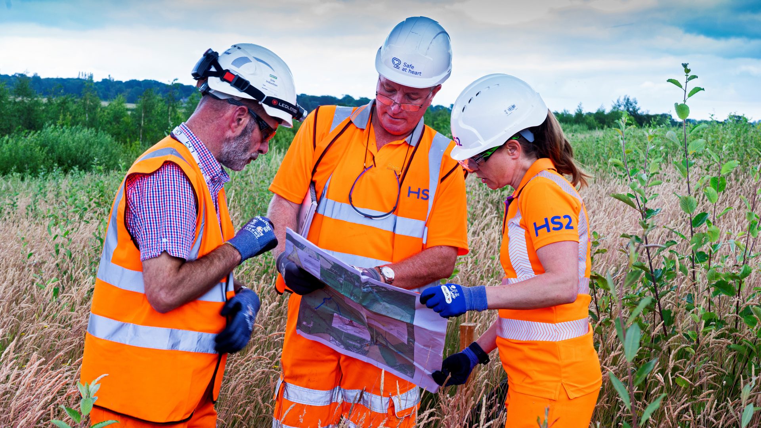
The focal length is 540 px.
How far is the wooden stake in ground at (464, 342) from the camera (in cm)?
289.8
